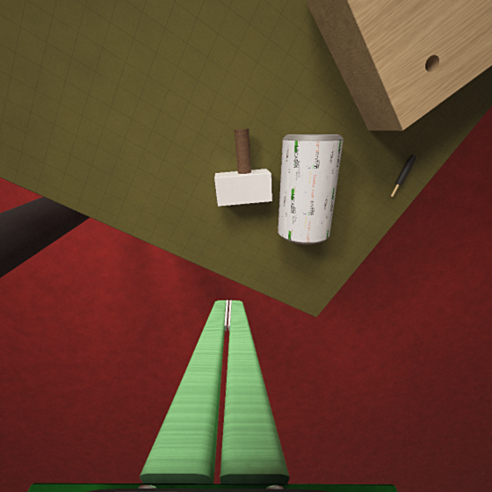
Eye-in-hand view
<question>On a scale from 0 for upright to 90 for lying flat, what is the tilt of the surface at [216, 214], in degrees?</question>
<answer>90°</answer>
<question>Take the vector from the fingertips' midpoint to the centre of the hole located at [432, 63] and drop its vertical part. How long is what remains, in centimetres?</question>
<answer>24.4 cm</answer>
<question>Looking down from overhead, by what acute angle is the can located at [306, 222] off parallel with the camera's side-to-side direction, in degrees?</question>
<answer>90°</answer>
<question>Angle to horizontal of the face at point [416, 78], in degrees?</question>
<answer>0°</answer>
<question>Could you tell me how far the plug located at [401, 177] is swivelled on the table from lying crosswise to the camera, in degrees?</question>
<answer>73°</answer>
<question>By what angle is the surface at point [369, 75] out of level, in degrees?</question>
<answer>90°</answer>
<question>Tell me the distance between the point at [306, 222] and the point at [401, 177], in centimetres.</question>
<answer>15.9 cm</answer>
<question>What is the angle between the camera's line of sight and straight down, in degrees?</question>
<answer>25°</answer>
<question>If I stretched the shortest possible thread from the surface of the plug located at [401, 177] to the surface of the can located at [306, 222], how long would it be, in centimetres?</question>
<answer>9.8 cm</answer>
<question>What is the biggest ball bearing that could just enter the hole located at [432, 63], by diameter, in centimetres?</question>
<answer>1.3 cm</answer>
